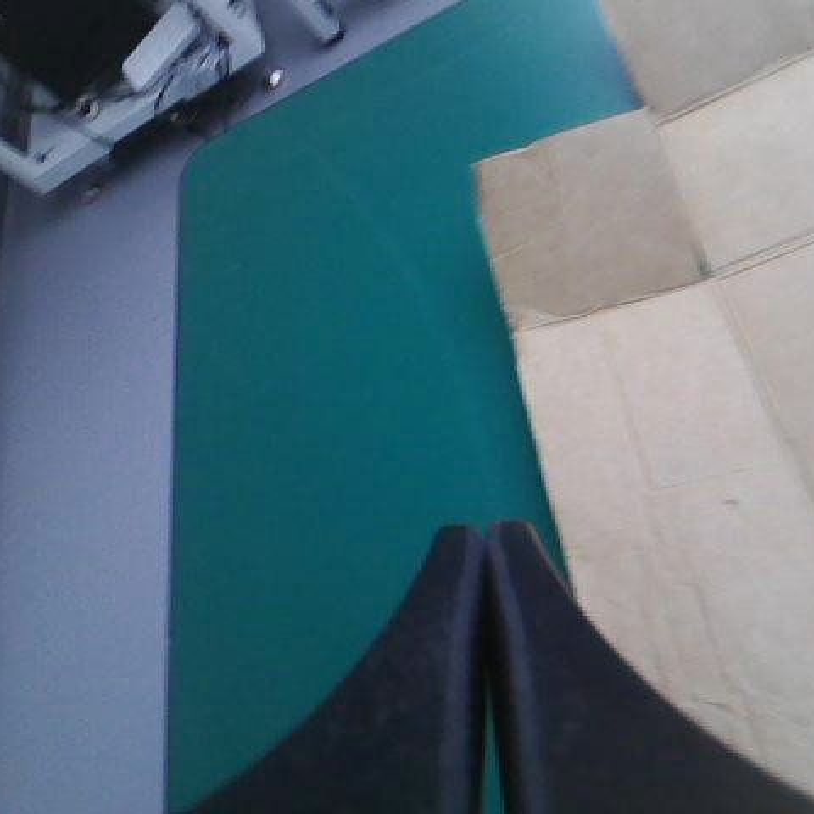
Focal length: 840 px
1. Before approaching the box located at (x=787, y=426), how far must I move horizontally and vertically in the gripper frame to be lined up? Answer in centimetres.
Right by 12.7 centimetres, down by 7.2 centimetres.
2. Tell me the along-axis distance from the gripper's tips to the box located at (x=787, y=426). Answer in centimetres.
20.8 centimetres.
